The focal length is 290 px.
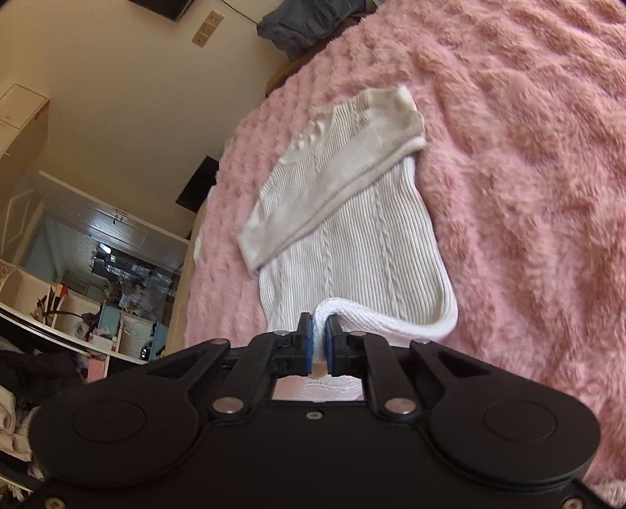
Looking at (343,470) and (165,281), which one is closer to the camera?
(343,470)

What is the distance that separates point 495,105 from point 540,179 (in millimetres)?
116

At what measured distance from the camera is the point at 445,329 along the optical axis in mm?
218

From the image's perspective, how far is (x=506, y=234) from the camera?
0.702 ft

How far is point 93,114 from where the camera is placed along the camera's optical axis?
1.652 m

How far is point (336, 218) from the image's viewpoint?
0.396 metres

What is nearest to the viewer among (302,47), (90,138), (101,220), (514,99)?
(514,99)

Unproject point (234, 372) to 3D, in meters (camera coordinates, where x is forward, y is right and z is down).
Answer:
(0.071, -0.021, 0.032)

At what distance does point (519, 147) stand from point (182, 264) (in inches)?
139.95

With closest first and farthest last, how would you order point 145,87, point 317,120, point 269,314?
point 269,314 < point 317,120 < point 145,87

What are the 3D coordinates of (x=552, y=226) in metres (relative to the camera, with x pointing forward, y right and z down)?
(0.180, 0.197, -0.021)

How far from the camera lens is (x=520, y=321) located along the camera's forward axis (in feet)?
0.603

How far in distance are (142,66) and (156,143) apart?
69.4cm

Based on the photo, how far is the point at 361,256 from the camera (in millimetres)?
338

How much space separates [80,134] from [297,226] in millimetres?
2613

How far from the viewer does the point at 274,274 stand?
47.1 centimetres

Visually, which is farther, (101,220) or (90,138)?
(101,220)

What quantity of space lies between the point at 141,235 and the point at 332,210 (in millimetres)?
3046

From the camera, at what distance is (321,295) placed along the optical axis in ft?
1.212

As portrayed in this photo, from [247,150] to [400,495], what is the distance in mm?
869

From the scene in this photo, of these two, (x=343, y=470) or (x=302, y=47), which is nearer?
(x=343, y=470)

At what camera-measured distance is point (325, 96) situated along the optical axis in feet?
1.869

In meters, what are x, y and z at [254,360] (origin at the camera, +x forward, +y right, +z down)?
(0.079, -0.017, 0.031)
